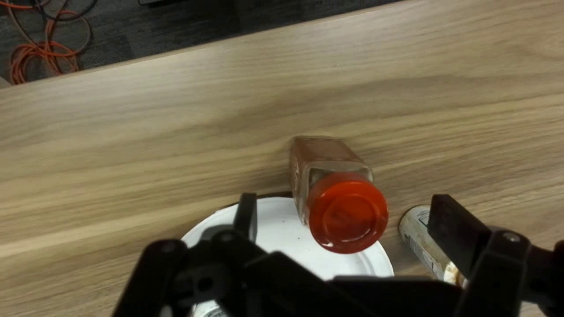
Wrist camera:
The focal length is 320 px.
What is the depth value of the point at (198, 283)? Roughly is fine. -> Its depth is about 11 cm.
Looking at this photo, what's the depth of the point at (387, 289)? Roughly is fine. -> Close to 9 cm.
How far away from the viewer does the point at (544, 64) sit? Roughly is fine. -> About 26 cm from the camera.
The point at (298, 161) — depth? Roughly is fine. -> Approximately 22 cm.
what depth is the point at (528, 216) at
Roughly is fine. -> The depth is 31 cm.
